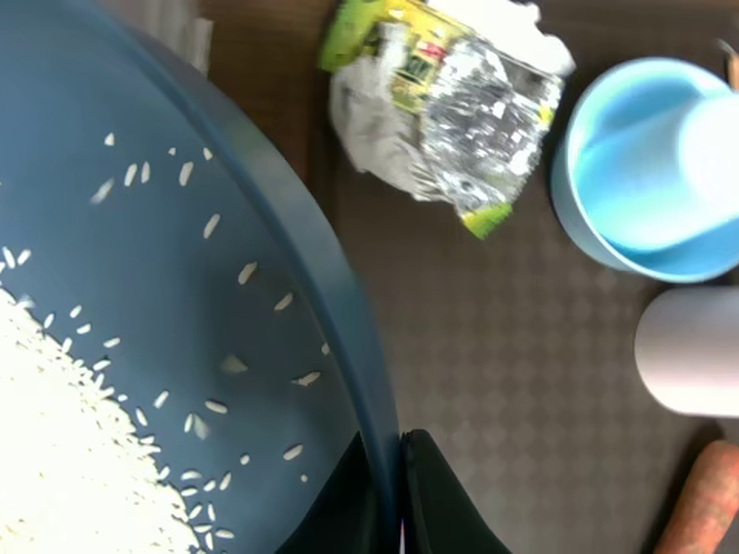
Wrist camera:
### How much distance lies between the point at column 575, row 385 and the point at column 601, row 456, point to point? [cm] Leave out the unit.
4.3

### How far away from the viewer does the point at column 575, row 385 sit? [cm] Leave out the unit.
28.4

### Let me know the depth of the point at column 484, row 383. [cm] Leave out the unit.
27.9

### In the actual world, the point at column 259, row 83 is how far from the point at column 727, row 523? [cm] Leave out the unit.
35.3

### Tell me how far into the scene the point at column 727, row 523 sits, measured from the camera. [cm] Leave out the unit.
25.8

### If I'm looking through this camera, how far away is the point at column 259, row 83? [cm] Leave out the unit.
28.8

